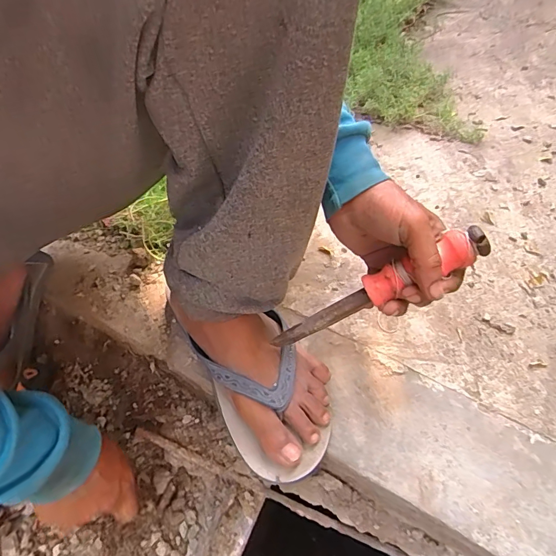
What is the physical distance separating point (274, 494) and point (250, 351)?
0.182 meters

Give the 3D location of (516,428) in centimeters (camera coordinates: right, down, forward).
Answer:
(23.9, 15.0, 40.1)

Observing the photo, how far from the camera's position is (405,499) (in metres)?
0.362

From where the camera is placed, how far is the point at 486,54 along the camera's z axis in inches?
37.37

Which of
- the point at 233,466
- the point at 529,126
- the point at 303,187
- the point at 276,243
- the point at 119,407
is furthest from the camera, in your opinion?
the point at 529,126

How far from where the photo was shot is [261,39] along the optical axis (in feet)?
0.703

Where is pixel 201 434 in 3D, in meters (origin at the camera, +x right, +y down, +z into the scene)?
(-0.090, 0.184, 0.470)

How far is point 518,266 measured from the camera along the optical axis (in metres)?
0.538

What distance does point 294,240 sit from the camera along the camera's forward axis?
1.020ft

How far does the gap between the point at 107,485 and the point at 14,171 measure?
0.966 feet

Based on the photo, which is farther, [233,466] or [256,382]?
[233,466]

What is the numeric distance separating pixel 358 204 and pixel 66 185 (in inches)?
9.30

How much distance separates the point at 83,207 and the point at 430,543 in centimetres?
46.2

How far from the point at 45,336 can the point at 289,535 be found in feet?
3.460

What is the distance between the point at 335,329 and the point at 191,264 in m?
0.220

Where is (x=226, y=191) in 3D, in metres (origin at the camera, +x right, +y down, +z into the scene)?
(-0.039, -0.065, 0.299)

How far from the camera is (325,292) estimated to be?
50.1cm

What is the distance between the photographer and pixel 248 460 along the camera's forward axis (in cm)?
36.6

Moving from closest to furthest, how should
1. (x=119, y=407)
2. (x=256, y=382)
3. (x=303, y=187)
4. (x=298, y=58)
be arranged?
(x=298, y=58), (x=303, y=187), (x=256, y=382), (x=119, y=407)

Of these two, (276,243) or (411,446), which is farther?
(411,446)

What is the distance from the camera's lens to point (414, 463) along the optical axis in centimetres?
37.7

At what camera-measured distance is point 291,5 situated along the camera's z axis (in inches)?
7.79
